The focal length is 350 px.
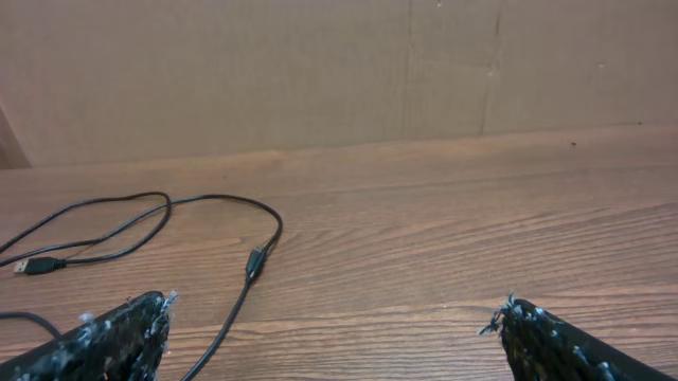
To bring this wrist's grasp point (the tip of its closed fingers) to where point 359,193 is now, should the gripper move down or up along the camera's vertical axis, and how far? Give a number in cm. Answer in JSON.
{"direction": "up", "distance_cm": 3.1}

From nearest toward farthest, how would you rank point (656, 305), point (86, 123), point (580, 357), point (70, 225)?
point (580, 357)
point (656, 305)
point (70, 225)
point (86, 123)

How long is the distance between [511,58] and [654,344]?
0.469m

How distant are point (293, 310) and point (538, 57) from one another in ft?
1.885

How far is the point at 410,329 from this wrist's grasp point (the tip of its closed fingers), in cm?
21.2

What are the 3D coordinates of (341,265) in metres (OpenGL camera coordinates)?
(0.001, -0.076, -0.354)

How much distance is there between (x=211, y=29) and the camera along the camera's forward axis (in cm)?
52.6

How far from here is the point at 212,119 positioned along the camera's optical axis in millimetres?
592

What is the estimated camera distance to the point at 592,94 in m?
0.618

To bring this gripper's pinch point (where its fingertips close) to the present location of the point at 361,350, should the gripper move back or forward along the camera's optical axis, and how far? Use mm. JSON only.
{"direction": "forward", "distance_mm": 173}

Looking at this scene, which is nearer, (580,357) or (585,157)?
(580,357)

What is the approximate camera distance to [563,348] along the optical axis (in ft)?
0.232

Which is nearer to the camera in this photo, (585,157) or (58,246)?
(58,246)

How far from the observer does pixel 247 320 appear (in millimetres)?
298

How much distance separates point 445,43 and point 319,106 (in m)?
0.231

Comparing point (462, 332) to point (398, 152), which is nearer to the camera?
point (462, 332)

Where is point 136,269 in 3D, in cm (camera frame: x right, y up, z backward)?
(-21.6, -8.3, -36.2)

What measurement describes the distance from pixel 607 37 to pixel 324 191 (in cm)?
54.3

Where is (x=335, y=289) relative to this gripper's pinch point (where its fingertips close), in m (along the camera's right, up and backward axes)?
(-0.004, -0.059, -0.230)

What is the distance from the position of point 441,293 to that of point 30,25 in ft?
2.227

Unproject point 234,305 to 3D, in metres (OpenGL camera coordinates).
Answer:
(-0.096, -0.104, -0.313)

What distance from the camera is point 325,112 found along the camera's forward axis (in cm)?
60.0

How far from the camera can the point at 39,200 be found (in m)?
0.501

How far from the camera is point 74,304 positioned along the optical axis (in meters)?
0.323

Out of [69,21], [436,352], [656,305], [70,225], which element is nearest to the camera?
[436,352]

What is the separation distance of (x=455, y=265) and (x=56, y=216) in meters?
0.514

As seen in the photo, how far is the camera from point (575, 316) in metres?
0.285
